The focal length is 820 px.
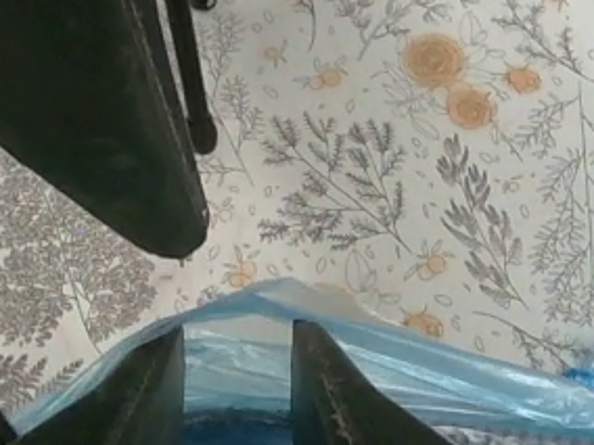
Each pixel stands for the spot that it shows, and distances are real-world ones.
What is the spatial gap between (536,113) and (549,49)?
4.8 centimetres

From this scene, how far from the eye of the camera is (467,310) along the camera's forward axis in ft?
1.52

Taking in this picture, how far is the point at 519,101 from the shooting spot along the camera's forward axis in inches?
20.26

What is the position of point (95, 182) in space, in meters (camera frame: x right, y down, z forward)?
(-0.036, -0.007, 0.146)

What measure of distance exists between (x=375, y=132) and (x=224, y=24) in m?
0.13

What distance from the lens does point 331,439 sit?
93 mm

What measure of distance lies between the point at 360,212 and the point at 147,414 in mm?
394

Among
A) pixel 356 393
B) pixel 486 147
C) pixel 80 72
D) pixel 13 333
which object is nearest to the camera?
pixel 356 393

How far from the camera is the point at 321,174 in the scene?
0.50m

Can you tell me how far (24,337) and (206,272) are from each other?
0.366 feet

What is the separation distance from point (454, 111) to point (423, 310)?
12.9 cm

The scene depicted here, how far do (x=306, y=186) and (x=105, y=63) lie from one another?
37.0 centimetres

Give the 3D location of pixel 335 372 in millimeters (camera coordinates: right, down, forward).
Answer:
(5, 21, 117)

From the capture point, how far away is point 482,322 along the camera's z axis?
46.1 centimetres

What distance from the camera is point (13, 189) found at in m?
0.50

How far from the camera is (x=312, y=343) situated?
133mm

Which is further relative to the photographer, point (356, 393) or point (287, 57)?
point (287, 57)

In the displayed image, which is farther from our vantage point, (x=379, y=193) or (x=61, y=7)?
(x=379, y=193)

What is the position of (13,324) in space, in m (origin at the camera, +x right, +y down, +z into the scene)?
(-0.165, 0.060, 0.468)

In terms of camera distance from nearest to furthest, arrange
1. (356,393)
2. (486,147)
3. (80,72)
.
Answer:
(356,393), (80,72), (486,147)

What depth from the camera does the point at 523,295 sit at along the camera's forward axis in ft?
1.53

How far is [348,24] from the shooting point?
0.54 metres

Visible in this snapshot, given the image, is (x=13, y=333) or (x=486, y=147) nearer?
(x=13, y=333)
